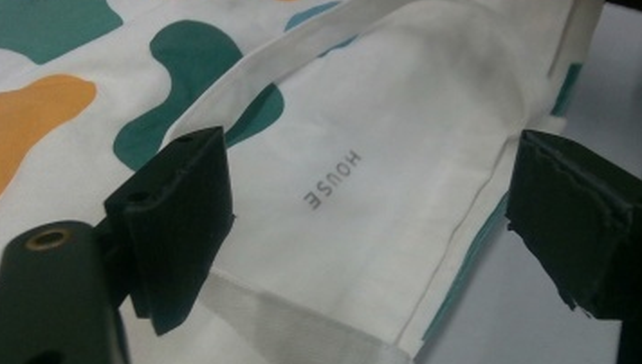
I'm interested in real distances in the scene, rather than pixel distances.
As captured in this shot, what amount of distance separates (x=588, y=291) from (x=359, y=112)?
189 mm

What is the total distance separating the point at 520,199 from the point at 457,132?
0.502ft

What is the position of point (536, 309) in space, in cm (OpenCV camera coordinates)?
(11.7, 6.9, 20.3)

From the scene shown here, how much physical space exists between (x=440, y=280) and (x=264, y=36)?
0.659 ft

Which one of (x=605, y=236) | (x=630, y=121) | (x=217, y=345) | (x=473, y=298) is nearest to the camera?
(x=605, y=236)

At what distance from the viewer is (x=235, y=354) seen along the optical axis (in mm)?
167

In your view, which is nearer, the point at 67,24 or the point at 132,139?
the point at 132,139

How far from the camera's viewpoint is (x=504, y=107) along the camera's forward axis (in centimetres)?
23.6

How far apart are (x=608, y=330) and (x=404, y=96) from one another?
176 mm

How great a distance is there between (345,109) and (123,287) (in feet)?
0.630

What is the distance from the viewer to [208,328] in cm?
17.4

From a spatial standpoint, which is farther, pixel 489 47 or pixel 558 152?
pixel 489 47

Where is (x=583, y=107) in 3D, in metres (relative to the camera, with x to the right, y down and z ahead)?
(0.194, -0.055, 0.277)

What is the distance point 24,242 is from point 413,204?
18.2 centimetres

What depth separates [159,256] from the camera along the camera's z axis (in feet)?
0.256

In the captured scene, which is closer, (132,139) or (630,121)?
(132,139)

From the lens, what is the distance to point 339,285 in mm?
195

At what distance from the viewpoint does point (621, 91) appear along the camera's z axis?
28.4 centimetres

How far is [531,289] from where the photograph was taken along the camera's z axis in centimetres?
20.8

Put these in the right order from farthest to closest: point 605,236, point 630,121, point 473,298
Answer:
point 630,121 → point 473,298 → point 605,236

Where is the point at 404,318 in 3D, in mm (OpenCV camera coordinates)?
(39, 63, 179)

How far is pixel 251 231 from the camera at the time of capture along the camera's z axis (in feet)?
0.671

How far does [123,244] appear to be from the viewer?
0.078 m
